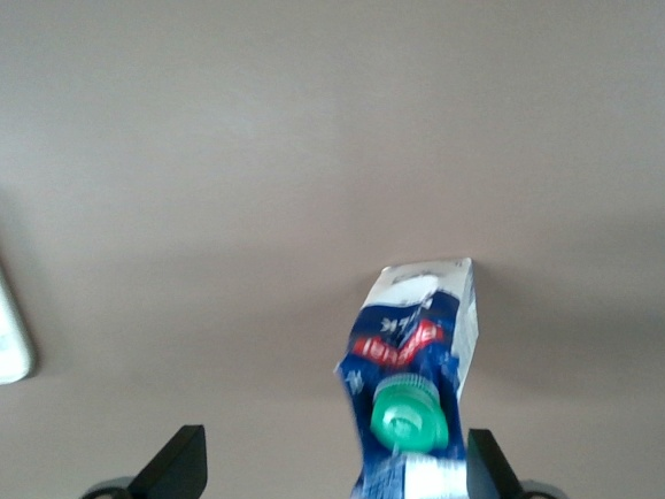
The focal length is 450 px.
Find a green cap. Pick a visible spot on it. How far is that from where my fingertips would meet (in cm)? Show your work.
Where the fingertips would meet: pixel (341, 439), depth ≈ 16.4 cm
Green cap: pixel (407, 422), depth ≈ 19.3 cm
Forward = object depth - fingertip depth = 19.3 - 16.4 = 2.9 cm
Right of the fingertips ≈ 2.7 cm
Down from the fingertips ≈ 0.3 cm
Distance = sqrt(forward^2 + right^2 + down^2) = sqrt(2.9^2 + 2.7^2 + 0.3^2) = 4.0 cm
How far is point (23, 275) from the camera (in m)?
0.484
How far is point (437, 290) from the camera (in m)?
0.268
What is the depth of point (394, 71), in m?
0.342
